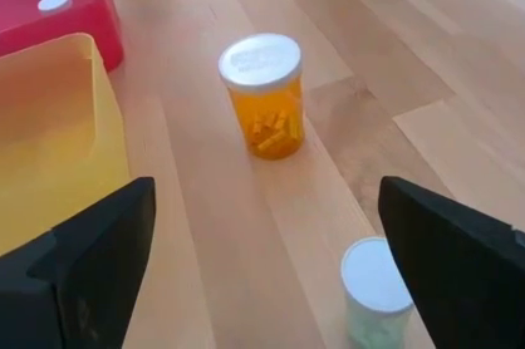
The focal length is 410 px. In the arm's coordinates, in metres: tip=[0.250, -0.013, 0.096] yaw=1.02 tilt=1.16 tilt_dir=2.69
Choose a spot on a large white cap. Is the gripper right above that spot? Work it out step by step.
Large white cap: at (376, 286)
Where the gripper would land: (309, 327)
Offset right in the image ≈ 0.026 m
Offset up in the image ≈ -0.010 m (as if seen from straight overhead; perspective puts the point's pixel above the landing spot)
Image right, in the arm's axes = (cos(yaw), sin(yaw)) = (cos(1.02), sin(1.02)) = (0.523, 0.852)
Image up, in the arm's axes = (-sin(yaw), cos(yaw)) = (-0.852, 0.523)
Move = offset right × image right + offset up × image up = 0.026 × (0.523, 0.852) + (-0.010) × (-0.852, 0.523) = (0.022, 0.017) m
New position = tip + move = (0.250, -0.013) + (0.022, 0.017) = (0.272, 0.004) m
Length of the move = √(0.022² + 0.017²) = 0.028 m
Lined up (within 0.02 m)? 0.028 ≥ 0.02, so no
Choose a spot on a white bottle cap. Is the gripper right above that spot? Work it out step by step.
White bottle cap: at (57, 1)
Where the gripper would land: (309, 327)
Offset right in the image ≈ -0.165 m
Offset up in the image ≈ 0.233 m
Image right, in the arm's axes = (cos(yaw), sin(yaw)) = (cos(1.02), sin(1.02)) = (0.523, 0.852)
Image up, in the arm's axes = (-sin(yaw), cos(yaw)) = (-0.852, 0.523)
Move = offset right × image right + offset up × image up = -0.165 × (0.523, 0.852) + 0.233 × (-0.852, 0.523) = (-0.285, -0.019) m
New position = tip + move = (0.250, -0.013) + (-0.285, -0.019) = (-0.035, -0.032) m
Length of the move = √((-0.285)² + (-0.019)²) = 0.286 m
Lined up (within 0.02 m)? 0.286 ≥ 0.02, so no
